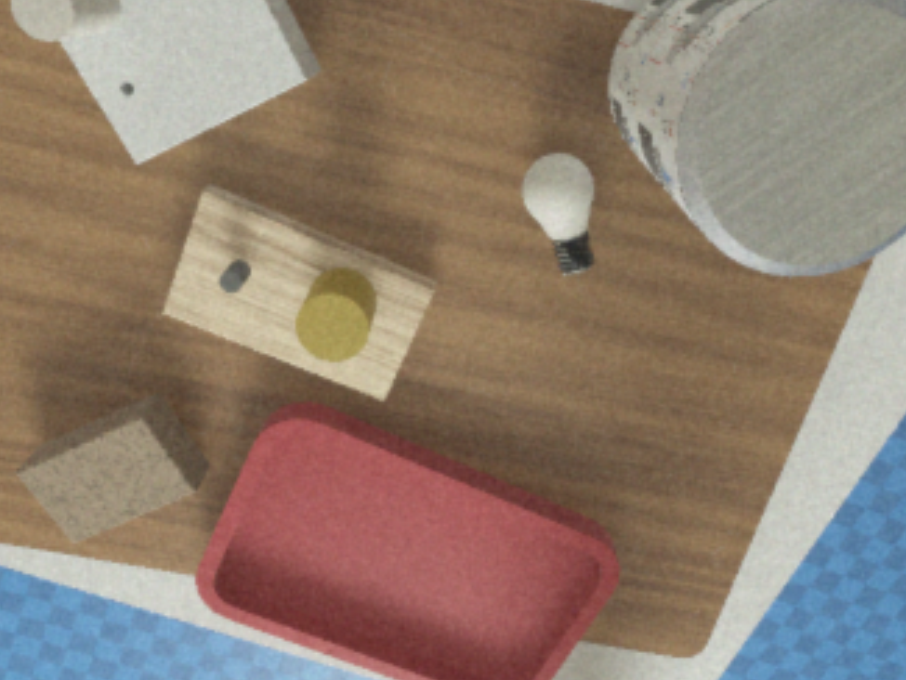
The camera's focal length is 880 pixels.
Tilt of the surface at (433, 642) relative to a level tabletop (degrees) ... 1
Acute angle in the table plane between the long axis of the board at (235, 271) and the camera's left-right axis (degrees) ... 24
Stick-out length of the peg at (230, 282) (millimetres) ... 14
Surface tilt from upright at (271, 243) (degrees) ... 90
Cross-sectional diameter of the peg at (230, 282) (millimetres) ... 8
